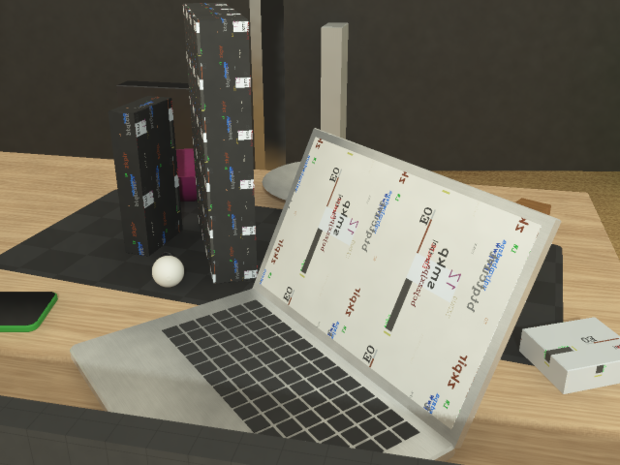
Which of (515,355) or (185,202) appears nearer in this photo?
(515,355)

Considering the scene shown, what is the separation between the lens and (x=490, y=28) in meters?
3.310

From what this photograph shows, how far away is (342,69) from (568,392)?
9.200ft

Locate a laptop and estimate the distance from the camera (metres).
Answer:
(345, 315), 0.647 metres

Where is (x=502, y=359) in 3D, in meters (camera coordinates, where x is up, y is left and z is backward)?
(-0.125, -0.189, -0.657)

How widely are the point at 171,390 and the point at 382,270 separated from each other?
0.718 feet

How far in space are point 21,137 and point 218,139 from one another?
3184 mm

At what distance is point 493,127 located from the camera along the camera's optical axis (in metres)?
3.512

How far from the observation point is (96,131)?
3.532m

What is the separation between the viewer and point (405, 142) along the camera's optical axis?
354.8 centimetres

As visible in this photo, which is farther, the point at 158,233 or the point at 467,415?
the point at 158,233

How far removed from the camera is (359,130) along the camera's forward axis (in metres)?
3.522

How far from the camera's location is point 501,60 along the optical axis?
3.372 meters

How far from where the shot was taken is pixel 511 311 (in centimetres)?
51.4

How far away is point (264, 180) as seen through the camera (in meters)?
1.079

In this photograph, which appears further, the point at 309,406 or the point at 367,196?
the point at 367,196

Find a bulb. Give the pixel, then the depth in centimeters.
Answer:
(168, 270), 77.2 centimeters

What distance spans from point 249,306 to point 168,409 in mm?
180

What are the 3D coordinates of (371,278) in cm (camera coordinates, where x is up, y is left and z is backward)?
(-4.3, -5.8, -63.1)
